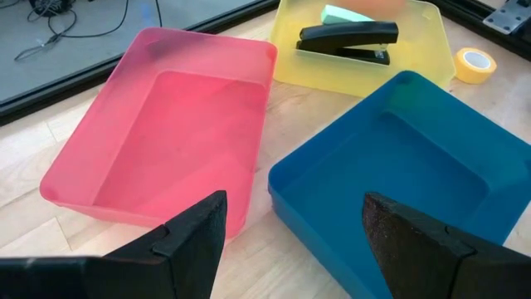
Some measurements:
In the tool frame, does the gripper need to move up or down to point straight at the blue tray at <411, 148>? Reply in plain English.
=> In the gripper's frame, the vertical direction toward the blue tray at <411, 148> is down.
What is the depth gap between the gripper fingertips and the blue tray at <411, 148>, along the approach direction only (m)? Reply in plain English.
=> The approach-axis offset between the TCP and the blue tray at <411, 148> is 0.248 m.
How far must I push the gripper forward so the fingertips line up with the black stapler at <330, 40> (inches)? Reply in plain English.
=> For the fingertips to be even with the black stapler at <330, 40>, the arm must advance 13.9 in.
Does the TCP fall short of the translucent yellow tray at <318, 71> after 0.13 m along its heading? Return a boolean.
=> True
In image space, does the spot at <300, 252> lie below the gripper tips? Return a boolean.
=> True.
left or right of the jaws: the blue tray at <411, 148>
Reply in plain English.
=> In this image, the blue tray at <411, 148> sits on the gripper's right.
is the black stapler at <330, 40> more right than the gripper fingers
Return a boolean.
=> True
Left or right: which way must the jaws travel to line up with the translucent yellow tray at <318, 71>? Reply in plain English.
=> The translucent yellow tray at <318, 71> lies to the gripper's right.
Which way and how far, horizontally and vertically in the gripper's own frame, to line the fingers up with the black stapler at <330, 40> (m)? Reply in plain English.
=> The sideways and vertical offset from the gripper's axis to the black stapler at <330, 40> is 0.086 m right and 0.077 m up.
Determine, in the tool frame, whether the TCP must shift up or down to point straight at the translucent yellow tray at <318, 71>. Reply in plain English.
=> In the tool frame, the vertical direction toward the translucent yellow tray at <318, 71> is up.
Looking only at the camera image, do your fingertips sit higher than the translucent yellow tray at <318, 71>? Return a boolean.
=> False.
